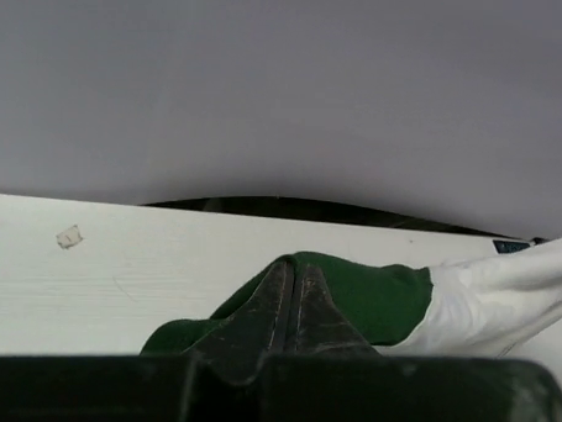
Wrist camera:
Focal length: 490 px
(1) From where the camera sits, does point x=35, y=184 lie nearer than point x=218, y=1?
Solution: no
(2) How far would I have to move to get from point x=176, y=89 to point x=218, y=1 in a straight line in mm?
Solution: Just about 112 mm.
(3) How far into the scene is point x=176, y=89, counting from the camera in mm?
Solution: The camera is 518 mm from point x=176, y=89.
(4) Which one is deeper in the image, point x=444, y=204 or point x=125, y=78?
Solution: Point x=444, y=204 is the more distant one.
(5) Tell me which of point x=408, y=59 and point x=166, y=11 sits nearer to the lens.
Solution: point x=166, y=11
